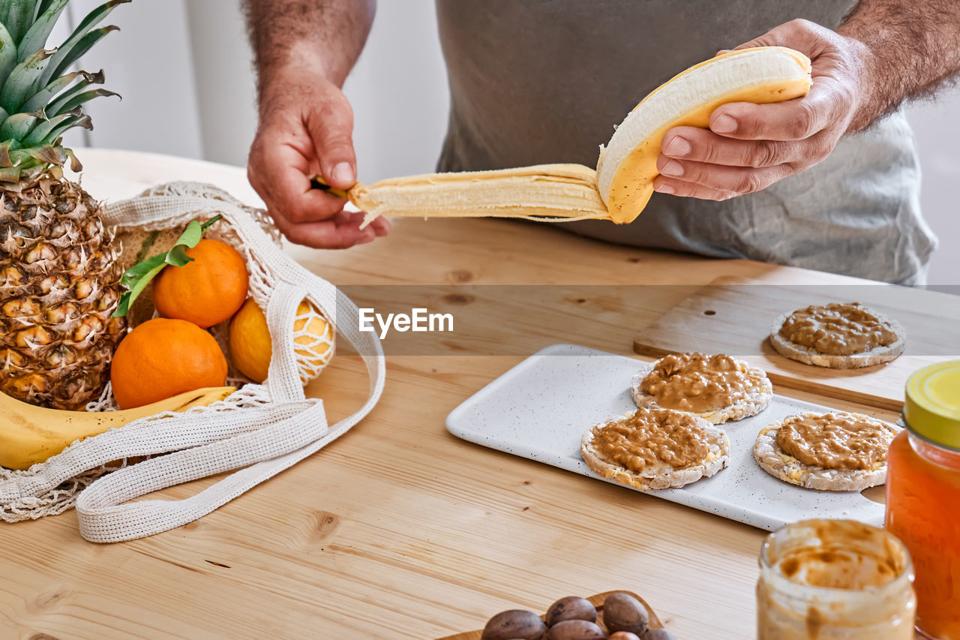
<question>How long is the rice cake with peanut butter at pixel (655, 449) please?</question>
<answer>It comes to about 0.093m.</answer>
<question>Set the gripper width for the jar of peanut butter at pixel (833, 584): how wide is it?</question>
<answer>Somewhere near 0.070m.</answer>
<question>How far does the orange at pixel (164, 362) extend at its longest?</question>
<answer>0.075m end to end.</answer>
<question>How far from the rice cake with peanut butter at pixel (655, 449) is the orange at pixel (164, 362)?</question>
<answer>Roughly 0.327m.</answer>
